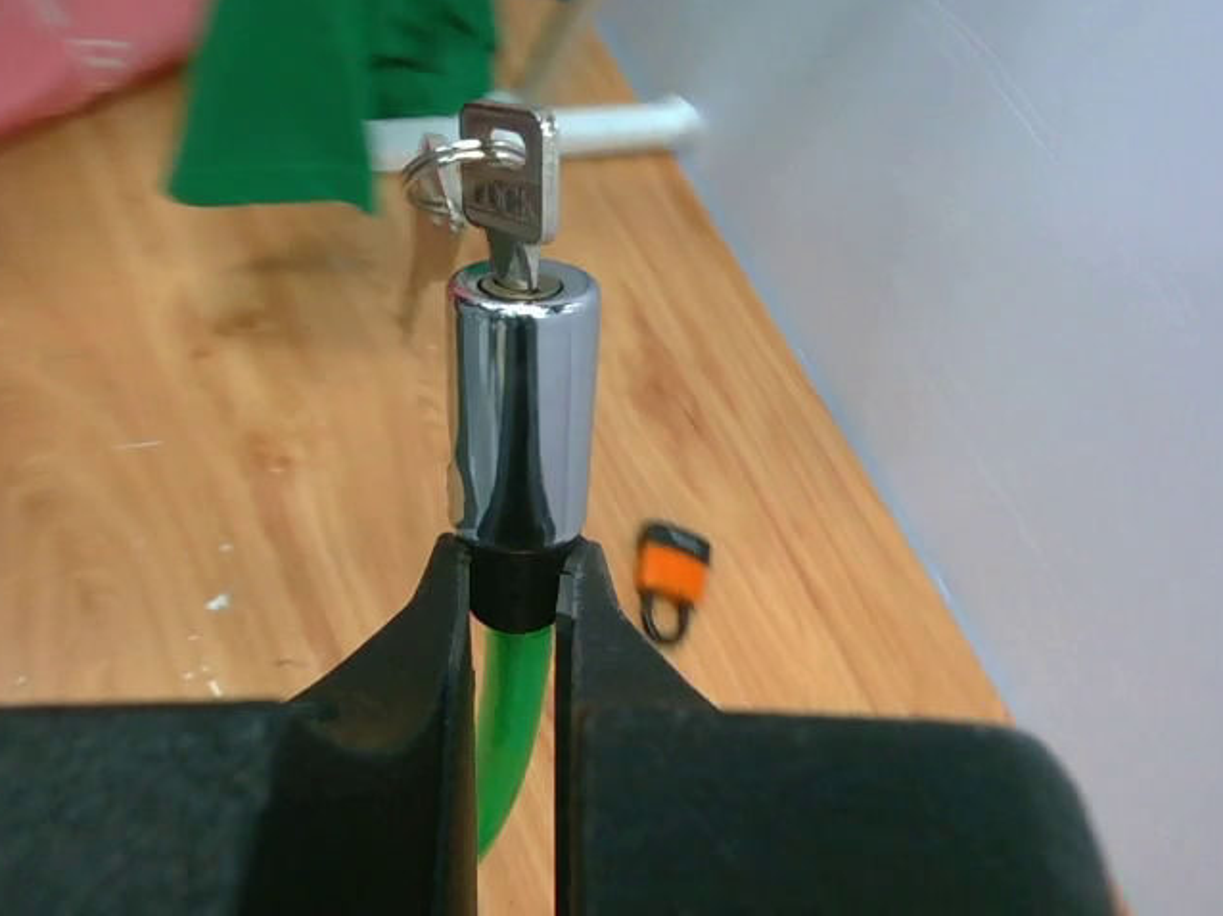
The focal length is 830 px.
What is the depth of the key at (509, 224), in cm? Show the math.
Real size ≈ 2.3 cm
Edges: (509, 104), (509, 292)
Size in pixels = 292 - 104 = 188 px
Depth = focal length · real size / size in pixels = 830 · 2.3 / 188 = 10.2 cm
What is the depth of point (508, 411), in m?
0.114
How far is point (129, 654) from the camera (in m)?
0.374
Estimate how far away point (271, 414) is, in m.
0.460
